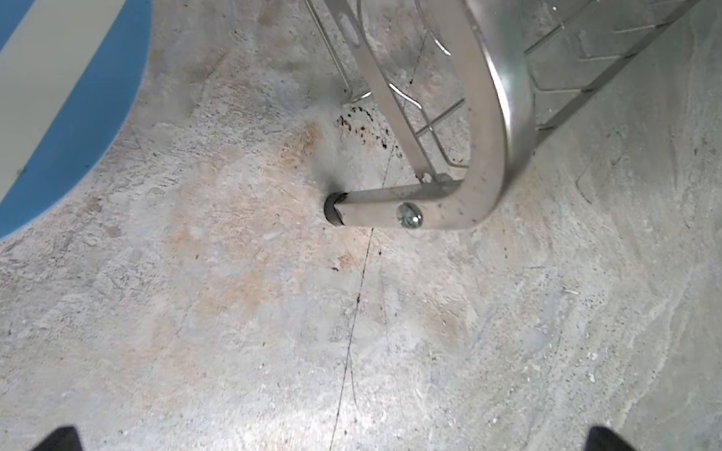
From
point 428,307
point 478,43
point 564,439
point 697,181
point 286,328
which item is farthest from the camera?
point 697,181

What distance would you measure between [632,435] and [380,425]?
19.3 cm

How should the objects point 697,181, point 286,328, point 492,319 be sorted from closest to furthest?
point 286,328, point 492,319, point 697,181

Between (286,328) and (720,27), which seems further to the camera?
(720,27)

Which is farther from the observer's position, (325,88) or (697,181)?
(697,181)

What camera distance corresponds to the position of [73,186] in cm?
19.9

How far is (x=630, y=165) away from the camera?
0.367 meters

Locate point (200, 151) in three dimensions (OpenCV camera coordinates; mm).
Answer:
(-75, -33, 232)

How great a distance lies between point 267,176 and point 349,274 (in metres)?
0.063

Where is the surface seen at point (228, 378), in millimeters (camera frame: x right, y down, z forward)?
(-61, 63, 241)

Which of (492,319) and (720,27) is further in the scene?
(720,27)

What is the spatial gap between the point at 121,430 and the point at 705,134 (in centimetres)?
43.3

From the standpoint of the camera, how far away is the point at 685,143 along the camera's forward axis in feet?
1.295

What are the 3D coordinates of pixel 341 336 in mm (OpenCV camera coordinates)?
(-11, 50, 267)

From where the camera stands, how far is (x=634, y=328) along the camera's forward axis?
1.211 ft

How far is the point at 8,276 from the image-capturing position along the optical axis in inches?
7.89

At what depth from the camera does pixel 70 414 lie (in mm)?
212

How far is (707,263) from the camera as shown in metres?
0.406

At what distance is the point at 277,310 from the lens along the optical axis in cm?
25.1

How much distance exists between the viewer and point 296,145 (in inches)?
9.95

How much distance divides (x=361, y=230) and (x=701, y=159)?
0.966 ft

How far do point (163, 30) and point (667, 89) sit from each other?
35.7 centimetres

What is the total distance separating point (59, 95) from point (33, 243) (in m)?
0.057
